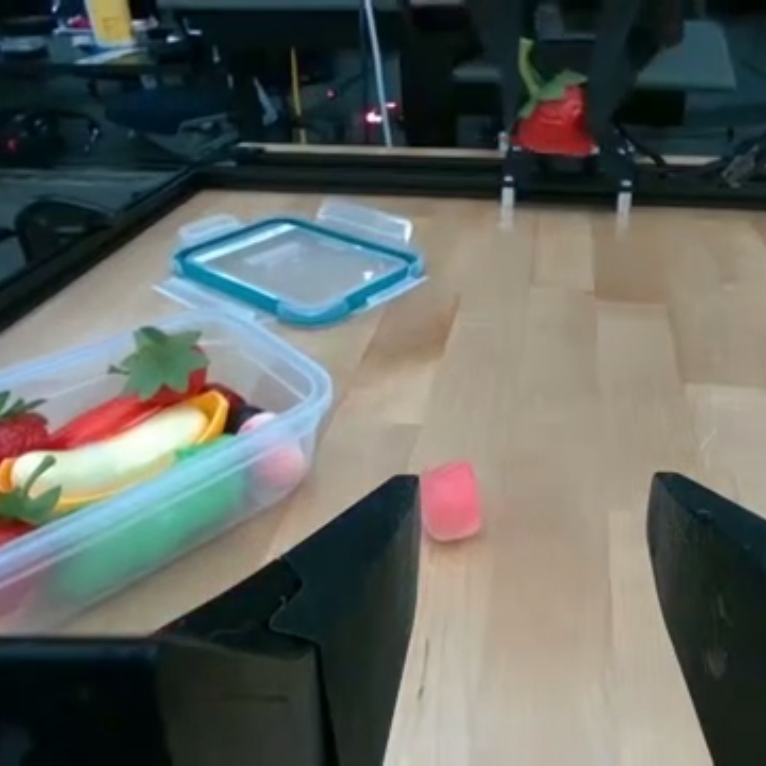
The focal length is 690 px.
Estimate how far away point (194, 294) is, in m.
0.47
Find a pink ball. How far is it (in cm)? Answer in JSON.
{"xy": [450, 490], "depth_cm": 28.1}
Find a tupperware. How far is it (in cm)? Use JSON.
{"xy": [20, 588], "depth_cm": 22.5}
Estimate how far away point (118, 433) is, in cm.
30.4
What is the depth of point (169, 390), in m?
0.31
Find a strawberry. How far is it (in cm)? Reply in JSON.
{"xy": [167, 364], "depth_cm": 29.9}
